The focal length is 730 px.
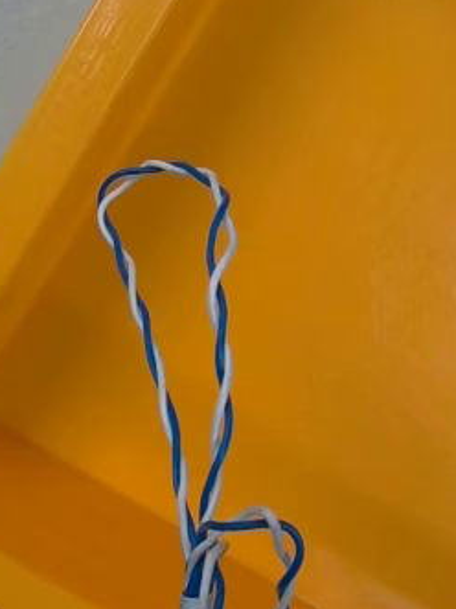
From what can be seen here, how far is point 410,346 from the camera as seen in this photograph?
25.7 centimetres

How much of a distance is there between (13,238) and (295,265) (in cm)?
10.4

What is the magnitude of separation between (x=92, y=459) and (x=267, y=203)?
109 millimetres

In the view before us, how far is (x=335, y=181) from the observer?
24.5cm

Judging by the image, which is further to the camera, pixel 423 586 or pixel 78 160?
pixel 423 586

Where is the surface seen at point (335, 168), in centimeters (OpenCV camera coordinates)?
(3.5, -4.5, 24.5)

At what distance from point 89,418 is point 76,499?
0.094 feet

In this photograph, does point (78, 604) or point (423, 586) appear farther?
point (423, 586)

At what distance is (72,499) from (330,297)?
0.366ft

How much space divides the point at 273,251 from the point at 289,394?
51mm

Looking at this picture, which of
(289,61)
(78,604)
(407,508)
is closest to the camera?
(78,604)

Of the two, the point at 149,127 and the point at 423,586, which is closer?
the point at 149,127

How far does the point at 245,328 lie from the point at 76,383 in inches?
2.44

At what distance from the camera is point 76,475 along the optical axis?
25.5 centimetres

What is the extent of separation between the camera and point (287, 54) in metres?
0.24

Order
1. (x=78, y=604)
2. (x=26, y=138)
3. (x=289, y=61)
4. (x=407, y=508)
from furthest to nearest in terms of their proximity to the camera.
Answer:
(x=407, y=508), (x=289, y=61), (x=78, y=604), (x=26, y=138)

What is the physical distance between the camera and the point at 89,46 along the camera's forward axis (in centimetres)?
17.0

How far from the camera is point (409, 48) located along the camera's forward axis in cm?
24.0

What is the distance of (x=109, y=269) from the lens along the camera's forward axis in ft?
0.80

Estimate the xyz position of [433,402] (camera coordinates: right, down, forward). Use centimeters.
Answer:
(7.3, 3.5, 26.1)

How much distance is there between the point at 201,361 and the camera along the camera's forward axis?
253 millimetres

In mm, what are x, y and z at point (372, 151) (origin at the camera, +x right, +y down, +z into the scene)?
(47, -50, 245)

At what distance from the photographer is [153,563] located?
9.30 inches
